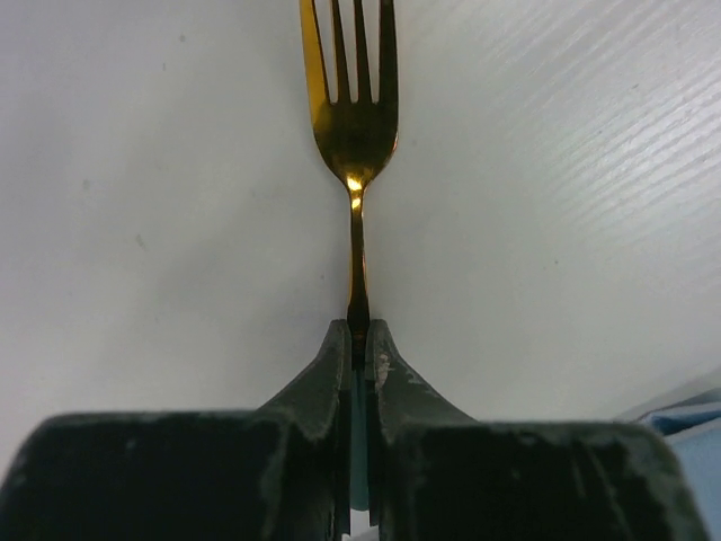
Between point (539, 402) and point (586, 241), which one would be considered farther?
point (539, 402)

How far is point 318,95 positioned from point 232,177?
1.55 inches

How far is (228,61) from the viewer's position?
122mm

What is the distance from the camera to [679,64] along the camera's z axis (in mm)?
100

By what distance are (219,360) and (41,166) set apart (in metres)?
0.093

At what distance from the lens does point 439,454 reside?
0.032 meters

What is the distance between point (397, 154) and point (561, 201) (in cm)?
4.6

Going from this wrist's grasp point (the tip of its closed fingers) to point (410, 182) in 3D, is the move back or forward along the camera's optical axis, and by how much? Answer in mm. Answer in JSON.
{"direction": "back", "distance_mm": 24}

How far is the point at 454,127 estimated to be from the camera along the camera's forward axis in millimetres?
116

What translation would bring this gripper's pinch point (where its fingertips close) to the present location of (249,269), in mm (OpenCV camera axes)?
(-38, -19, 2)

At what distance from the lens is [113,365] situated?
19.0 cm

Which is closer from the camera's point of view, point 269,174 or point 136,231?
point 269,174

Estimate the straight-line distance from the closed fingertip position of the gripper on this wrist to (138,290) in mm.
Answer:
88

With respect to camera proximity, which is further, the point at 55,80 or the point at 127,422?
the point at 55,80

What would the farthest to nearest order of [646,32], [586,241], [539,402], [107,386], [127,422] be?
[107,386] → [539,402] → [586,241] → [646,32] → [127,422]

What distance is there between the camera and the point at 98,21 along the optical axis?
0.125 meters

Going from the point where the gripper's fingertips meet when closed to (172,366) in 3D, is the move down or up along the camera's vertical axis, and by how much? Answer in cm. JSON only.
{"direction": "down", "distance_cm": 2.1}

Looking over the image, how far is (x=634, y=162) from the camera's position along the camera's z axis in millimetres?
110

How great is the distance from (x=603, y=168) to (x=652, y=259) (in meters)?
0.030

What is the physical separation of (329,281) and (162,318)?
7.3cm

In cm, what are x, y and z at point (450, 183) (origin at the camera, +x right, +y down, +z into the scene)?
(2.3, -2.4, 12.3)

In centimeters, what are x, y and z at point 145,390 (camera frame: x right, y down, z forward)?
(-9.7, 5.3, 19.2)

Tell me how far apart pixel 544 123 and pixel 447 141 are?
2.5 centimetres

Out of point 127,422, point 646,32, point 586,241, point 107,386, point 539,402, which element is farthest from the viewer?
point 107,386

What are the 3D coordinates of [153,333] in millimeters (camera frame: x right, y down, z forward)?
(-86, 25, 175)

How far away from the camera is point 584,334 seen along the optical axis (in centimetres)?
13.4

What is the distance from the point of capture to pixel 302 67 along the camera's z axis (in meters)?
0.118
